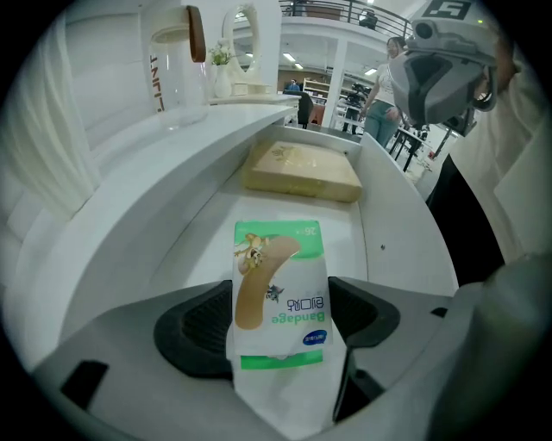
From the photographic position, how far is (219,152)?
0.319 feet

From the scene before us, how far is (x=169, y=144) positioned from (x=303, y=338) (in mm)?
184

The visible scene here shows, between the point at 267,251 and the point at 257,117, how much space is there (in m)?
0.17

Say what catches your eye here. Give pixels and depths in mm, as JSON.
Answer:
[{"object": "tan box", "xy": [302, 173], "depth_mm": 212}, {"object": "green-and-white bandage box", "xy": [280, 294], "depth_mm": 87}]

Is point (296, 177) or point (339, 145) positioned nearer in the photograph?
point (296, 177)

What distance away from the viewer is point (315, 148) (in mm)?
291

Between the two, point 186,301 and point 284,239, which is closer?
point 186,301

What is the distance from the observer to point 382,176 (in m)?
0.18

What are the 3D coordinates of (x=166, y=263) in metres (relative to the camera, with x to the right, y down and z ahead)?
(-0.148, 0.060, 0.137)

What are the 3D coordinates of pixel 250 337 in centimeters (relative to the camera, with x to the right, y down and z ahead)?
(-1.9, 8.5, 7.3)

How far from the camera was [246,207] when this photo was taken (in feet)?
0.69

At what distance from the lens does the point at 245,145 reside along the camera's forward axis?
25.9cm

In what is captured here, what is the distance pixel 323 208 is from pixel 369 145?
0.20 m

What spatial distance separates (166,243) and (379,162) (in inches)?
14.47

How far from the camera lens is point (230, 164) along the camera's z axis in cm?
24.1

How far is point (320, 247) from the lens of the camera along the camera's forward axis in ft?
0.33

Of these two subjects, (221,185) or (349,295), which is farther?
(221,185)

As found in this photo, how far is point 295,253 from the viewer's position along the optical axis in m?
0.10
